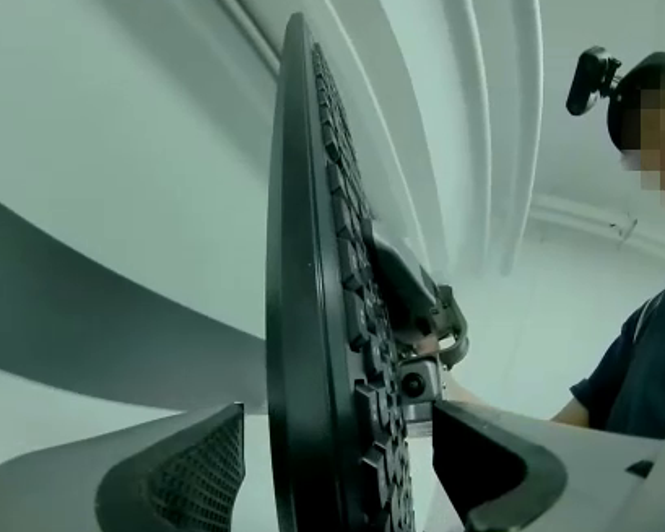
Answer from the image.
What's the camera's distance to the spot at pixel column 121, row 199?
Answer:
489 millimetres
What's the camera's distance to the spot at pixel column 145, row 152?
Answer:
519 millimetres
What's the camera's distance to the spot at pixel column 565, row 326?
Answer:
1715 millimetres
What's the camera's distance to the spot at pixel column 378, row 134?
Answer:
979 millimetres
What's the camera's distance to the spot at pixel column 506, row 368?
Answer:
1748 millimetres
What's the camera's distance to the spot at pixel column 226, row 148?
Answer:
696 millimetres
